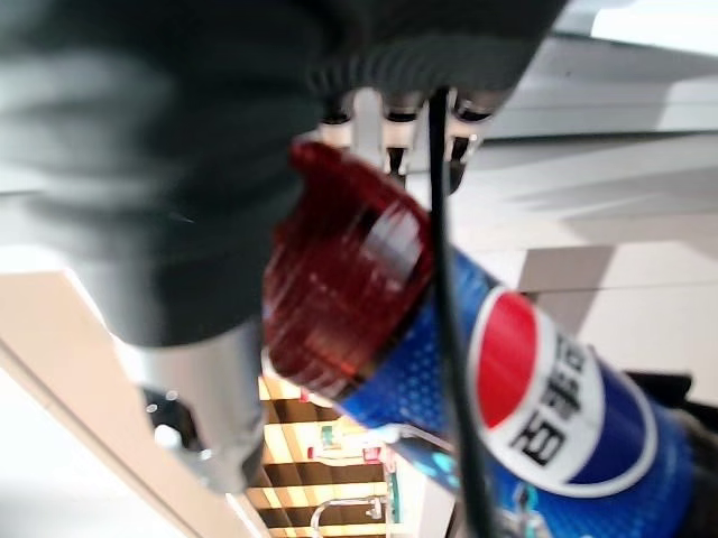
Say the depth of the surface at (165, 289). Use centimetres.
That's 5.7 centimetres.
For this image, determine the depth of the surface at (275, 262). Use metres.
Estimated at 0.080 metres.
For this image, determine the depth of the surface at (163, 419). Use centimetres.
It's about 7.6 centimetres away.
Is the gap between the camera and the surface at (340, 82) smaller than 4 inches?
Yes.
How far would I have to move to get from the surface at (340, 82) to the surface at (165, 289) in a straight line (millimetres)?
~45 millimetres
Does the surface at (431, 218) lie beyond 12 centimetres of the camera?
No.
